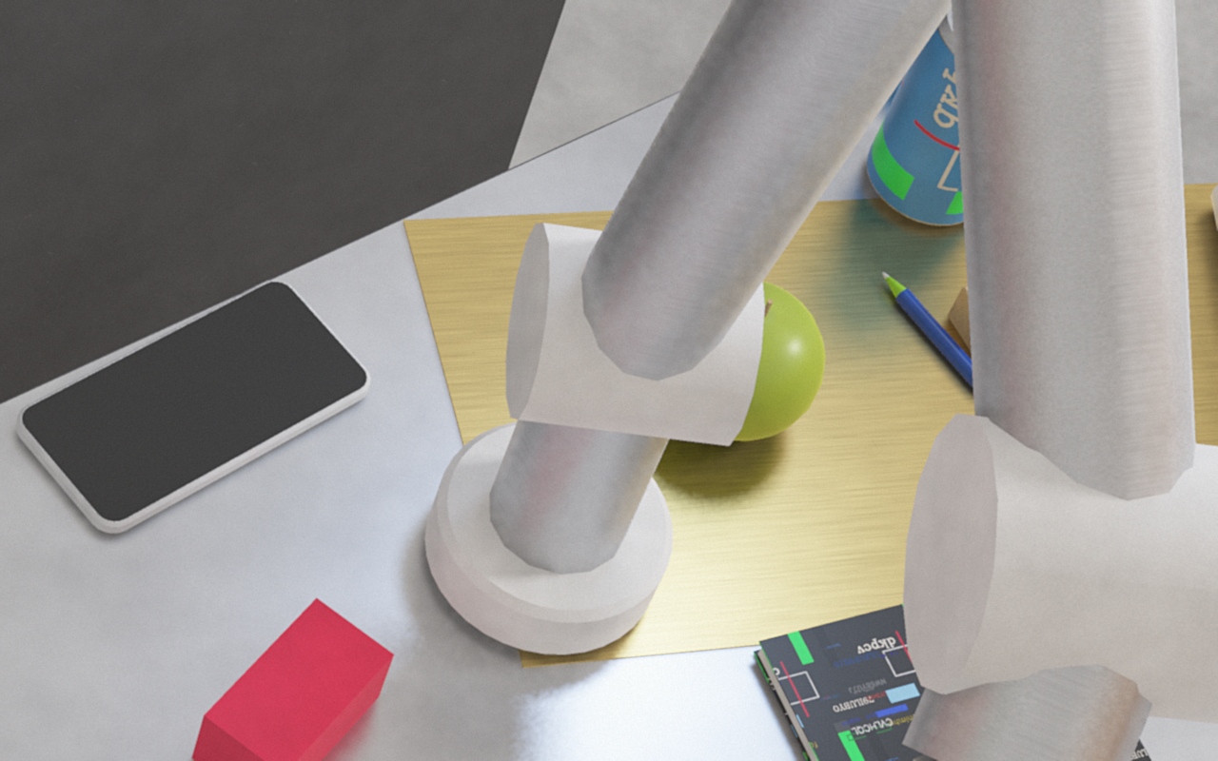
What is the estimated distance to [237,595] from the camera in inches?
56.42

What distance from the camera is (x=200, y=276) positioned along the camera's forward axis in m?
2.087

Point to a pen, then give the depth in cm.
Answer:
[932,329], 161.5 cm

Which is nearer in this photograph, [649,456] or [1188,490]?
[1188,490]

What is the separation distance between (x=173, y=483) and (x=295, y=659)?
0.120 m

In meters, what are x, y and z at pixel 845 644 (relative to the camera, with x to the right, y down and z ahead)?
(0.109, 0.122, 1.484)

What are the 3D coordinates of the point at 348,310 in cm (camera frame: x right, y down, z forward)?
(-12.5, -3.3, 154.3)

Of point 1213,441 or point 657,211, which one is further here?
point 1213,441

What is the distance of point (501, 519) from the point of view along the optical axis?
1.434 meters

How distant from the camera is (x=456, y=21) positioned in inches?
80.73

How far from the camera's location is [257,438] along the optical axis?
1476 mm

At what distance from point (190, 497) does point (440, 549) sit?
117mm

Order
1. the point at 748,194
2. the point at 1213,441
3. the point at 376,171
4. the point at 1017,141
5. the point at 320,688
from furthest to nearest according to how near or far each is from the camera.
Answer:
the point at 376,171, the point at 1213,441, the point at 320,688, the point at 748,194, the point at 1017,141

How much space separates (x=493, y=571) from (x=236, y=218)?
0.683 m

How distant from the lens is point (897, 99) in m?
1.635

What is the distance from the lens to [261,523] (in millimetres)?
1459

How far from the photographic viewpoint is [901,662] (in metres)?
1.486

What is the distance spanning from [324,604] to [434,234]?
0.253 metres
